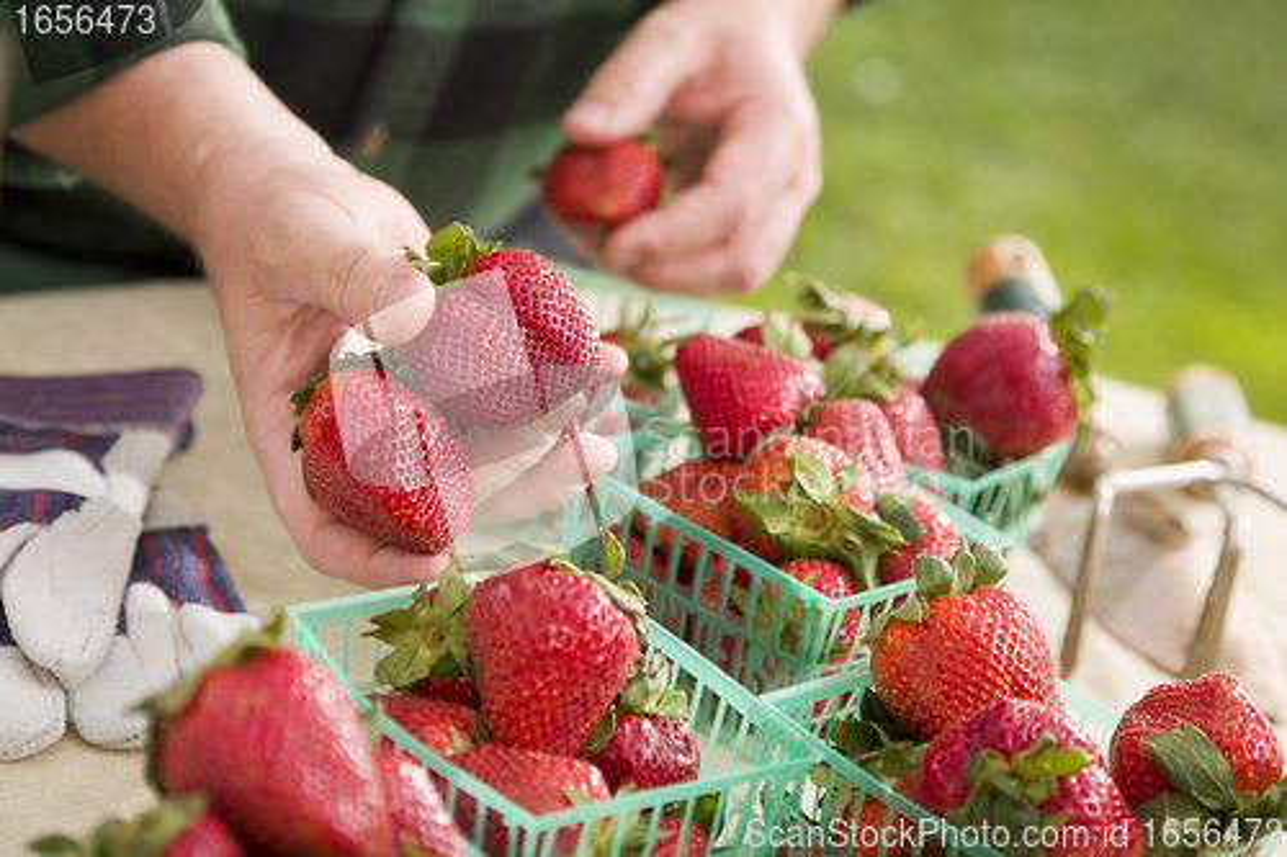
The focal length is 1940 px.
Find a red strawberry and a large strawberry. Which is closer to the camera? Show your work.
Red strawberry: at (1028, 781), depth ≈ 41.9 cm
Large strawberry: at (500, 333), depth ≈ 46.2 cm
Comparison: 41.9 < 46.2
Answer: red strawberry
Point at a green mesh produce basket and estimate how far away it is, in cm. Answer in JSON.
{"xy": [765, 611], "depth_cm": 51.9}
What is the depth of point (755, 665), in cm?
53.2
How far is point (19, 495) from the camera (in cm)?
54.3
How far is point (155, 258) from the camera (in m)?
0.78
